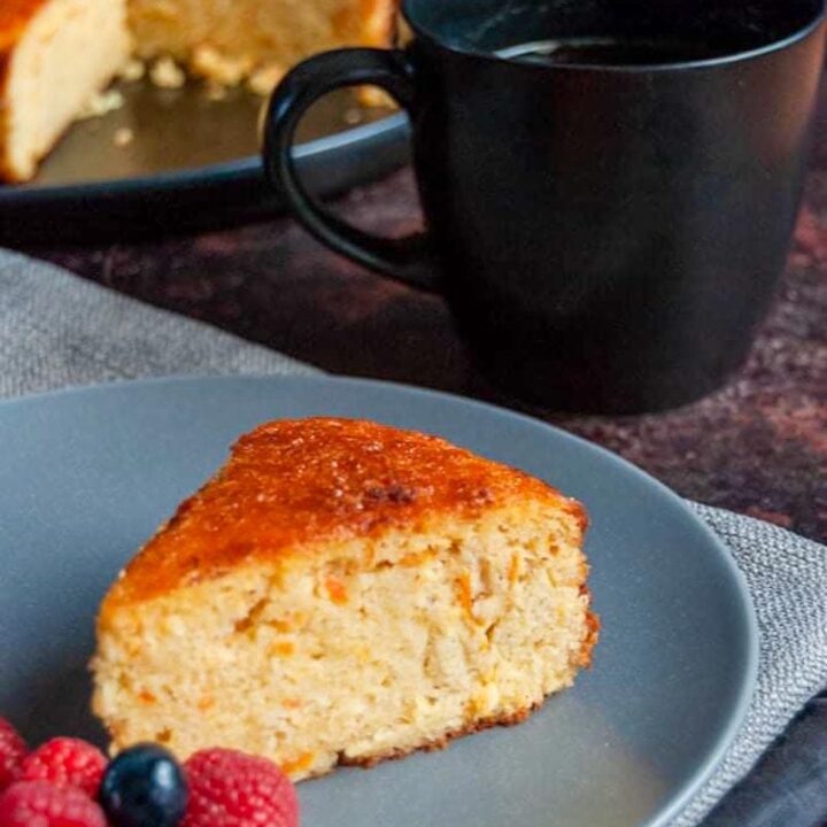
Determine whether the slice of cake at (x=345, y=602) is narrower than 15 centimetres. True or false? True.
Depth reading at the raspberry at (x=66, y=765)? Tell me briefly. The camera is 47.8 centimetres from the raspberry at (x=66, y=765).
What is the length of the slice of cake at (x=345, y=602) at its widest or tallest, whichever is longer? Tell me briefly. I'd say 10.3 centimetres.
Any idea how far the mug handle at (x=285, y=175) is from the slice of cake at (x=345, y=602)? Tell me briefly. My estimate is 16.8 centimetres.
